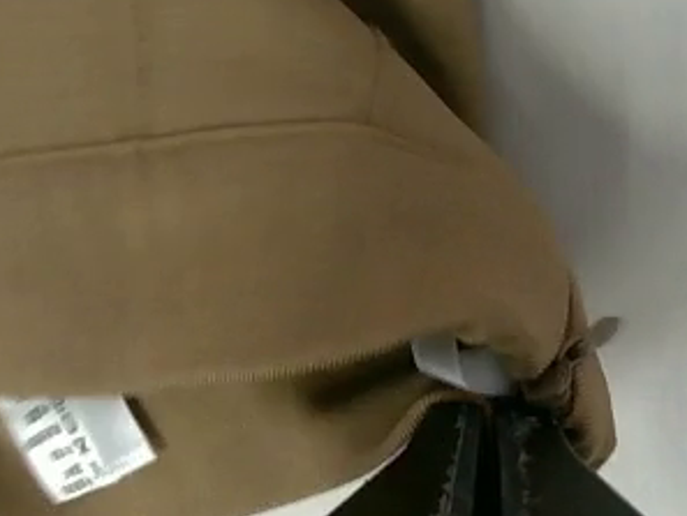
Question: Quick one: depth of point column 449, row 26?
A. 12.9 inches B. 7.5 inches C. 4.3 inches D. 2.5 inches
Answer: B

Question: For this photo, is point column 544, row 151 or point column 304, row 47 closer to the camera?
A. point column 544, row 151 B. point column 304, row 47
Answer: B

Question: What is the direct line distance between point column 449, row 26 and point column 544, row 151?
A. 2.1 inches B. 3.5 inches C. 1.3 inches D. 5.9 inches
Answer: C

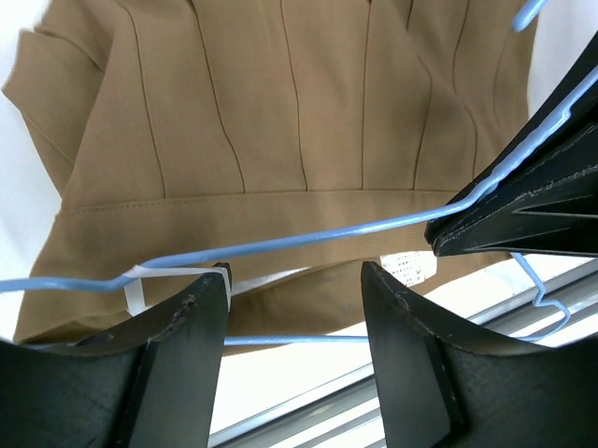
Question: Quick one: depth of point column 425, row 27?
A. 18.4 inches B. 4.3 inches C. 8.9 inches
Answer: C

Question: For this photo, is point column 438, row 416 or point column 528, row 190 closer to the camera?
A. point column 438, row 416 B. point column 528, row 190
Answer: A

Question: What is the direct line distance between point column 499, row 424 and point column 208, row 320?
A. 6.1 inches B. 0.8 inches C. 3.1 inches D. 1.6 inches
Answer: C

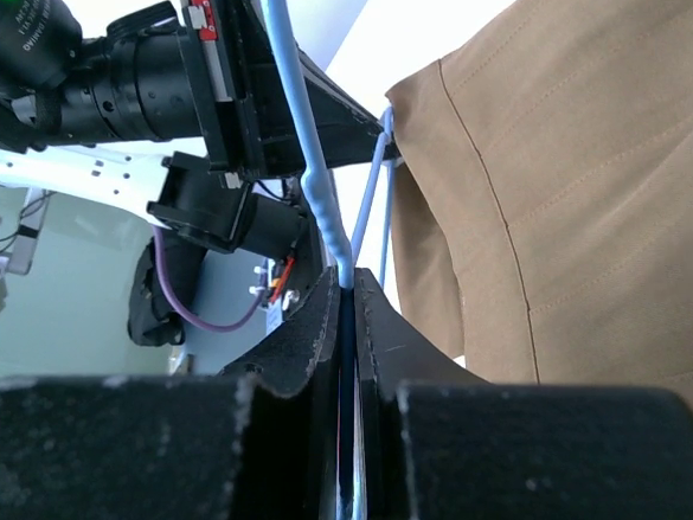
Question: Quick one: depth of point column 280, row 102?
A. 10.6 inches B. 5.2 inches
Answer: A

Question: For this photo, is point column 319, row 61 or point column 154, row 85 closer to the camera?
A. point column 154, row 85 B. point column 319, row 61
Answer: A

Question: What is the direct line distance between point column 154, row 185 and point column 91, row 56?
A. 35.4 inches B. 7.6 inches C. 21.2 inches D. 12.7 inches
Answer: B

